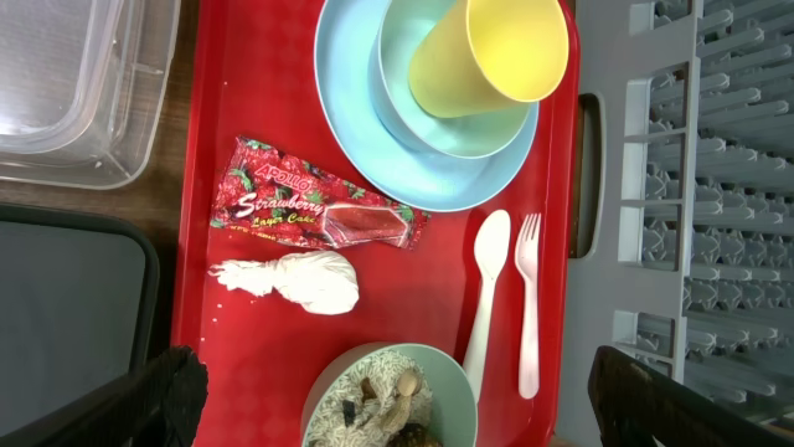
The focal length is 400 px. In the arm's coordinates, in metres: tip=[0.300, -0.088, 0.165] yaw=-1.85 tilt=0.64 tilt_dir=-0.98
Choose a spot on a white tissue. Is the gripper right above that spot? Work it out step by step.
White tissue: pixel (313, 277)
Going straight down, the gripper lands at: (280, 285)
Offset right in the picture: about 0.018 m
Offset up in the picture: about 0.005 m
Picture right, in the arm's axes = (cos(yaw), sin(yaw)) = (cos(-1.85), sin(-1.85)) = (-0.276, -0.961)
Picture up, in the arm's axes = (-sin(yaw), cos(yaw)) = (0.961, -0.276)
Move = offset right * picture right + offset up * picture up = 0.018 * (-0.276, -0.961) + 0.005 * (0.961, -0.276) = (0.000, -0.019) m
New position = tip + move = (0.300, -0.088) + (0.000, -0.019) = (0.300, -0.107) m
Length of the move = sqrt(0.000^2 + (-0.019)^2) = 0.019 m
Lined up (within 0.02 m)? 0.019 < 0.02, so yes
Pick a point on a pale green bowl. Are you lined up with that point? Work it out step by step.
Pale green bowl: pixel (453, 420)
Going straight down, the gripper lands at: (280, 285)
Offset right in the picture: about 0.118 m
Offset up in the picture: about -0.099 m
Picture right, in the arm's axes = (cos(yaw), sin(yaw)) = (cos(-1.85), sin(-1.85)) = (-0.276, -0.961)
Picture up, in the arm's axes = (-sin(yaw), cos(yaw)) = (0.961, -0.276)
Move = offset right * picture right + offset up * picture up = 0.118 * (-0.276, -0.961) + (-0.099) * (0.961, -0.276) = (-0.128, -0.086) m
New position = tip + move = (0.300, -0.088) + (-0.128, -0.086) = (0.172, -0.174) m
Length of the move = sqrt((-0.128)^2 + (-0.086)^2) = 0.154 m
Lined up (within 0.02 m)? 0.154 >= 0.02, so no
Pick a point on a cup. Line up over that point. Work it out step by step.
Cup: pixel (484, 44)
Going straight down, the gripper lands at: (280, 285)
Offset right in the picture: about 0.109 m
Offset up in the picture: about 0.146 m
Picture right, in the arm's axes = (cos(yaw), sin(yaw)) = (cos(-1.85), sin(-1.85)) = (-0.276, -0.961)
Picture up, in the arm's axes = (-sin(yaw), cos(yaw)) = (0.961, -0.276)
Move = offset right * picture right + offset up * picture up = 0.109 * (-0.276, -0.961) + 0.146 * (0.961, -0.276) = (0.110, -0.145) m
New position = tip + move = (0.300, -0.088) + (0.110, -0.145) = (0.410, -0.233) m
Length of the move = sqrt(0.110^2 + (-0.145)^2) = 0.182 m
Lined up before the move (within 0.02 m)? 0.182 >= 0.02, so no
